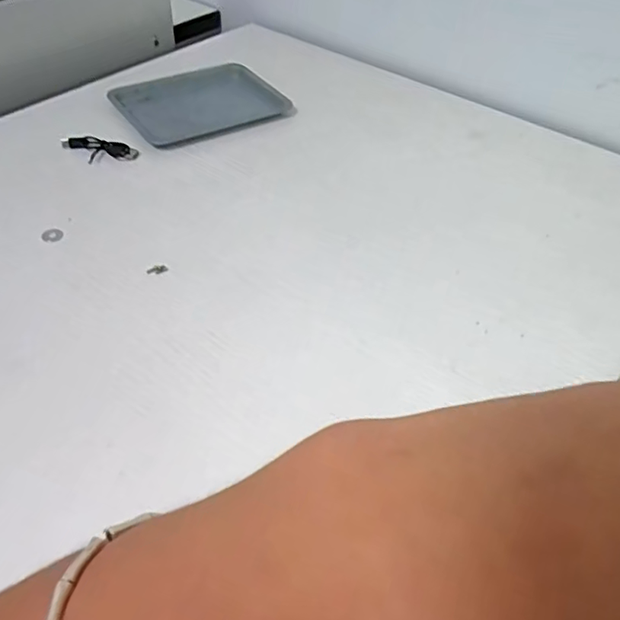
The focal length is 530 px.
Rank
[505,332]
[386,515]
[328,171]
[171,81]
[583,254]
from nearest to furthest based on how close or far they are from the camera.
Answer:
[386,515]
[505,332]
[583,254]
[328,171]
[171,81]

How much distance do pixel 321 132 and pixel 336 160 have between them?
55 millimetres

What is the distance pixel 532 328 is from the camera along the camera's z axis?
1.282 feet

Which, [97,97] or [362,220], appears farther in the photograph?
[97,97]

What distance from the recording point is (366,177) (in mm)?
514

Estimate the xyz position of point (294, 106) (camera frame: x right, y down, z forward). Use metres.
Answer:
(-0.017, -0.225, 0.588)

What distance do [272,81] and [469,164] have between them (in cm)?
25.0

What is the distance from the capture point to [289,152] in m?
0.532

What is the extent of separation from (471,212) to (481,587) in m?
0.437

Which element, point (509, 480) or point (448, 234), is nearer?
point (509, 480)

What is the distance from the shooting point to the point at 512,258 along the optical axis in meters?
0.441

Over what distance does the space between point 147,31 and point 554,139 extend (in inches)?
20.87

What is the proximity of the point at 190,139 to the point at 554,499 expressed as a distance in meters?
0.520

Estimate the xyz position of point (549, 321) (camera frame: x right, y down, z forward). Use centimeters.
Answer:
(17.7, 0.9, 39.4)

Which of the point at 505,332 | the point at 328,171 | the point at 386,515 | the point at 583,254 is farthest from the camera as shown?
the point at 328,171

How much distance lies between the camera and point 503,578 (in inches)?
3.38

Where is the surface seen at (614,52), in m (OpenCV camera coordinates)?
(0.312, -0.263, 0.546)

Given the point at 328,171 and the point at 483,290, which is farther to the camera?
the point at 328,171

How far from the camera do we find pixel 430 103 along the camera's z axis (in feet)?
2.089

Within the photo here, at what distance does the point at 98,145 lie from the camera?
0.516 meters

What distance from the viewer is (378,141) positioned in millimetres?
567

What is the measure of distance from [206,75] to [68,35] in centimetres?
17.1

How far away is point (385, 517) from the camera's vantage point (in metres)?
0.094
